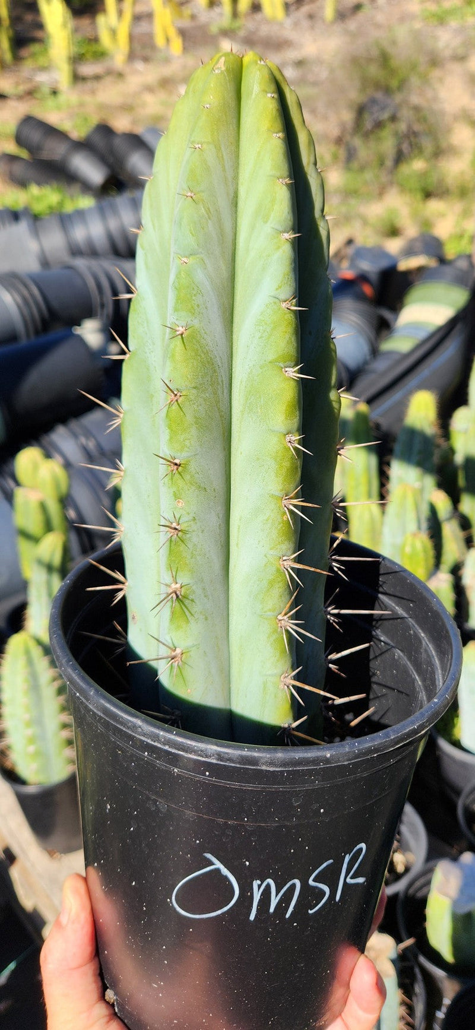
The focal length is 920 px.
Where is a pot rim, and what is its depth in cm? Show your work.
Position in the image: (238, 749)
Opposite edges: (62, 675), (445, 709)
Apparent span = √((445 − 62)² + (709 − 675)²) = 385 px
Real span ≈ 15.3 cm
Depth = focal length × real span ÷ apparent span = 920 × 15.3 ÷ 385 = 36.6 cm
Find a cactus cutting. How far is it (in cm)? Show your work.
Position in the image: (230, 409)
Opposite edges: (230, 738), (235, 59)
Apparent span = √((235 − 230)² + (738 − 59)²) = 679 px
Real span ≈ 28.8 cm
Depth = focal length × real span ÷ apparent span = 920 × 28.8 ÷ 679 = 39.0 cm
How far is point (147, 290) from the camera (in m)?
0.411
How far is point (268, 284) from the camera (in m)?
0.368
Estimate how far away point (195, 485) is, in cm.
38.1
